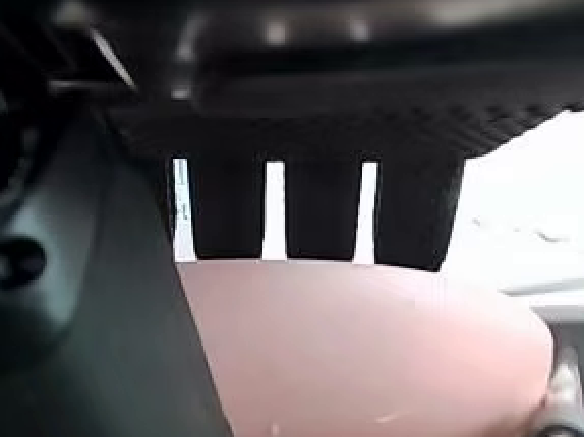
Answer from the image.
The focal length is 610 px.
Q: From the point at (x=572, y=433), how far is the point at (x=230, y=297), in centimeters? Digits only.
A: 6.2
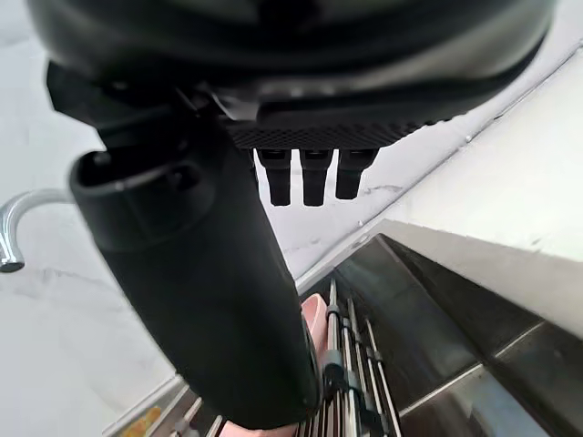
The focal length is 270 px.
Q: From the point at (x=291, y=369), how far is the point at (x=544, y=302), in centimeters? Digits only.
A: 8.8
